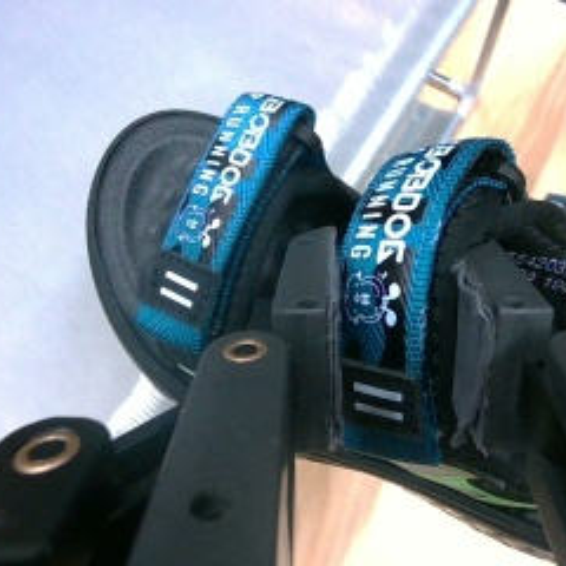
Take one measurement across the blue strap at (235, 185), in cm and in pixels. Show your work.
True size ≈ 6.6 cm
Edges: (165, 340), (275, 97)
Apparent size = √((275 − 165)² + (340 − 97)²) = 267 px
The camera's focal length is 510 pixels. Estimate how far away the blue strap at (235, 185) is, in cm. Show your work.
Depth = focal length × true size ÷ apparent size = 510 × 6.6 ÷ 267 = 12.6 cm
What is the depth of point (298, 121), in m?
0.128
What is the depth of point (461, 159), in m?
0.104
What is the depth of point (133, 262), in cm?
16.8
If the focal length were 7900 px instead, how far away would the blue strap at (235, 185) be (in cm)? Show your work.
Depth = focal length × true size ÷ apparent size = 7900 × 6.6 ÷ 267 = 195.3 cm
